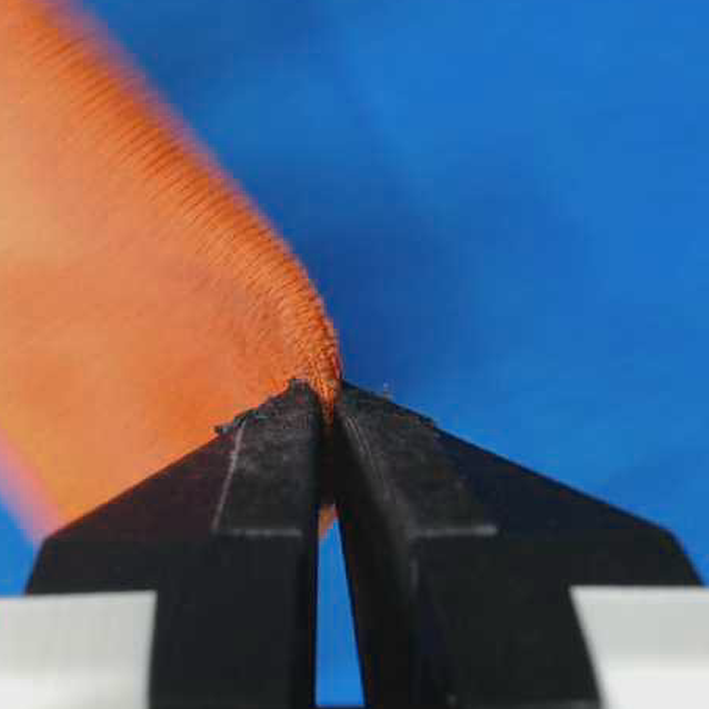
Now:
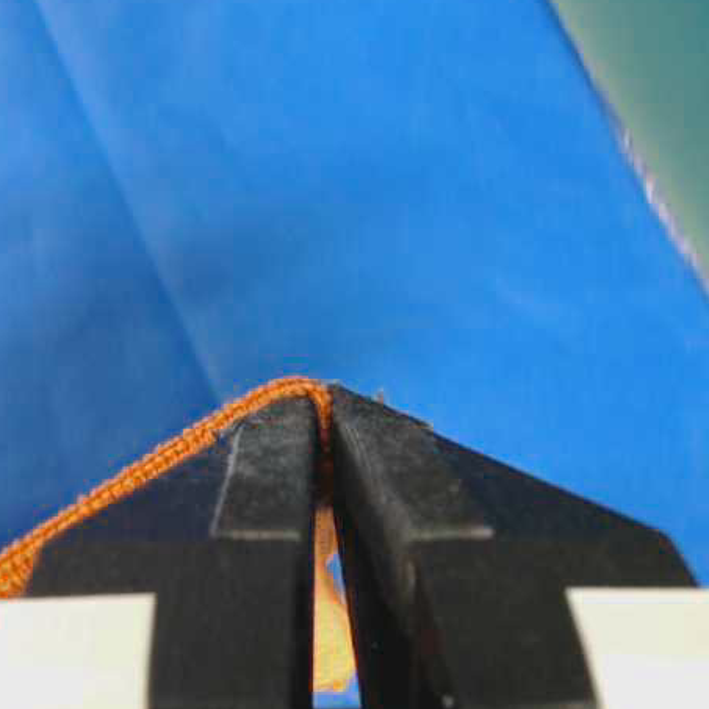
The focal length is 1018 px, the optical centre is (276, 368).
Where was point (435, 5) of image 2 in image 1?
out of view
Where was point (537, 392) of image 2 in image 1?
out of view
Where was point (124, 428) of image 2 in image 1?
[355, 203]
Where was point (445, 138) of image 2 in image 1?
out of view
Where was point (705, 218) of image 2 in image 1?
out of view
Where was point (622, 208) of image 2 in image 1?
out of view
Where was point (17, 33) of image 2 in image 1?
out of view
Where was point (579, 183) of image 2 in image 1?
out of view
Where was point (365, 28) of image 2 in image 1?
out of view
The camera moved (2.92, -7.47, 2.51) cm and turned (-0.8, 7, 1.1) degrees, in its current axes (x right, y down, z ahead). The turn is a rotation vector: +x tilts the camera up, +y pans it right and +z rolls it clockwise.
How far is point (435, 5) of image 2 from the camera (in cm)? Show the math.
Match in image 1: out of view, so can't triangulate
Depth ~ 34.8 cm
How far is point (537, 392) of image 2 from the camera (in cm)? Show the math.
Match in image 1: out of view, so can't triangulate
Depth ~ 31.4 cm
